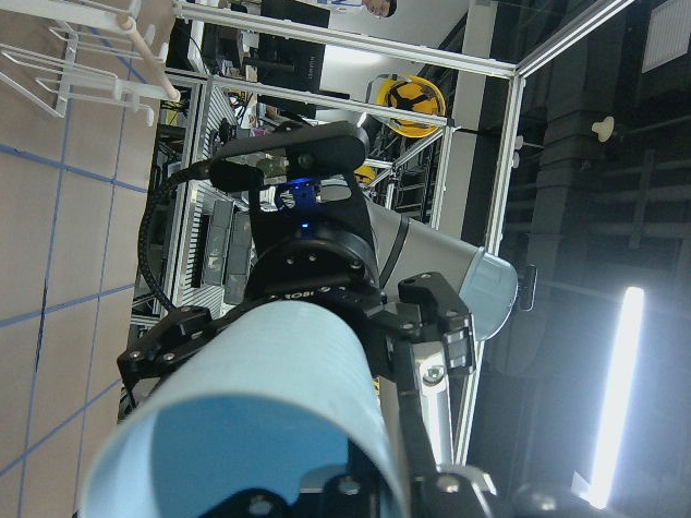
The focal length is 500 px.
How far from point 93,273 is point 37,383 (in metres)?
0.24

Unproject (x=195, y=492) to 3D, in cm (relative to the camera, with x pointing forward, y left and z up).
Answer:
(17.6, 5.2, -8.1)

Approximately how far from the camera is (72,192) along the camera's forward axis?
0.86m

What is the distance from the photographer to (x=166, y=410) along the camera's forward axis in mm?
167

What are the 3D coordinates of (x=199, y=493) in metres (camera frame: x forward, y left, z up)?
(0.176, 0.051, -0.082)

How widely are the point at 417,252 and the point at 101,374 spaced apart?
38.20 inches

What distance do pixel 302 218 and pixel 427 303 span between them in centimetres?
9.8

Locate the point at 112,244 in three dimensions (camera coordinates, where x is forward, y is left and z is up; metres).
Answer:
(1.081, 0.498, 0.030)

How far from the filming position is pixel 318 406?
0.12 m

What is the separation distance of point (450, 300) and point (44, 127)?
2.465 ft

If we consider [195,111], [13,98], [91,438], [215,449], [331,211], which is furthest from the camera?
[195,111]

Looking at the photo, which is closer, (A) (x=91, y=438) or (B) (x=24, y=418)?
(B) (x=24, y=418)

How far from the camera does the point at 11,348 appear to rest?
0.74 m

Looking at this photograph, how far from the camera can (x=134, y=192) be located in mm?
1165

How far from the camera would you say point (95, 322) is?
3.420 feet

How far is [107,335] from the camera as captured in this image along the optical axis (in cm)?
111.0

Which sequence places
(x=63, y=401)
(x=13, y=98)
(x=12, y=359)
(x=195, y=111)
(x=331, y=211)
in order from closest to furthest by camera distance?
(x=331, y=211) → (x=13, y=98) → (x=12, y=359) → (x=63, y=401) → (x=195, y=111)

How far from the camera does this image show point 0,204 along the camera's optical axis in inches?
26.13

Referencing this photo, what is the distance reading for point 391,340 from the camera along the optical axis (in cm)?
20.1

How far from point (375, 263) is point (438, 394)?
102 mm

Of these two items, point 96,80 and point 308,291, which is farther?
point 96,80

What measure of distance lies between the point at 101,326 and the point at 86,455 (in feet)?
0.91

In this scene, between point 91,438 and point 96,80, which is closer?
point 96,80
